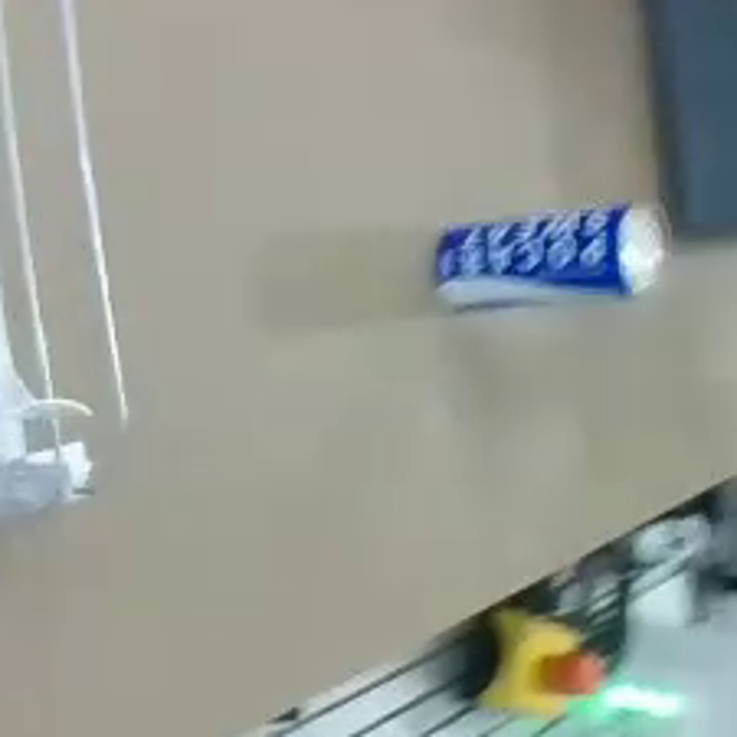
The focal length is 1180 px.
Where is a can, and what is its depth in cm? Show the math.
Location: (574, 253)
Opposite edges: (546, 213), (553, 298)
Span in the image = sqrt((553 - 546)**2 + (298 - 213)**2) = 85 px
True span ~ 4.9 cm
Depth = focal length * true span / span in the image = 1180 * 4.9 / 85 = 68.0 cm
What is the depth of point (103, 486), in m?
0.511
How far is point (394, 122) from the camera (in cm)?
66.7
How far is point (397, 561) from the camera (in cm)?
68.0
